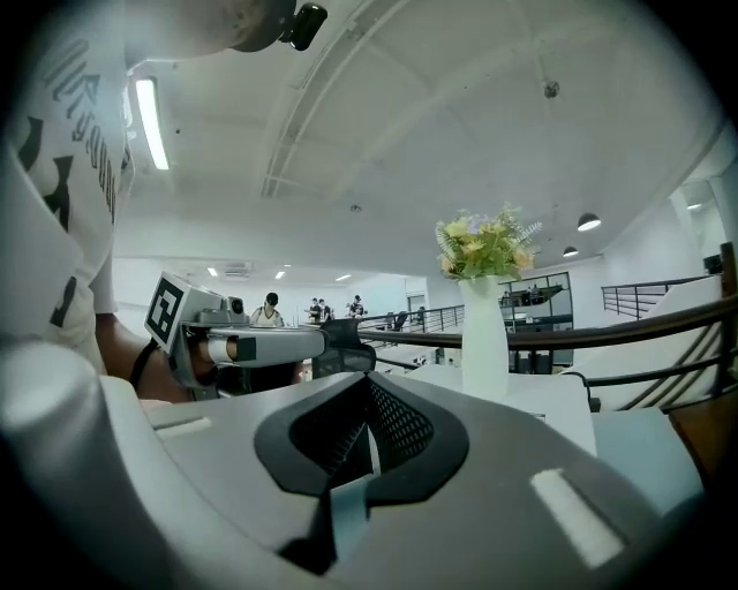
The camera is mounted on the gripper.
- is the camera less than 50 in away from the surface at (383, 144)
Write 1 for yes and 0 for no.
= 0
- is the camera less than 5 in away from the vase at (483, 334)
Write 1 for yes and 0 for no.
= 0
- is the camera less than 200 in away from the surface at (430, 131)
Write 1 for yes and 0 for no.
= 1
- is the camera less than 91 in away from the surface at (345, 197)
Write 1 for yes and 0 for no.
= 0
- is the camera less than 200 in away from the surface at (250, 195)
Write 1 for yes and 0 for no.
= 1
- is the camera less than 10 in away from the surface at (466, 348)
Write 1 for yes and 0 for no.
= 0
